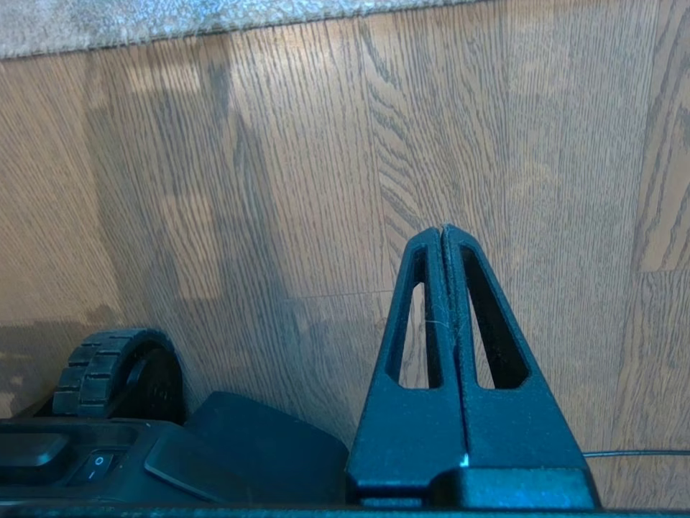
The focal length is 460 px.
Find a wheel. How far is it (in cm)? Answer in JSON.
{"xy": [119, 382], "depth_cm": 45.3}
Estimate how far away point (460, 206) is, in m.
0.463
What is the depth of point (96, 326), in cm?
54.9
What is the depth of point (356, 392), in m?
0.568
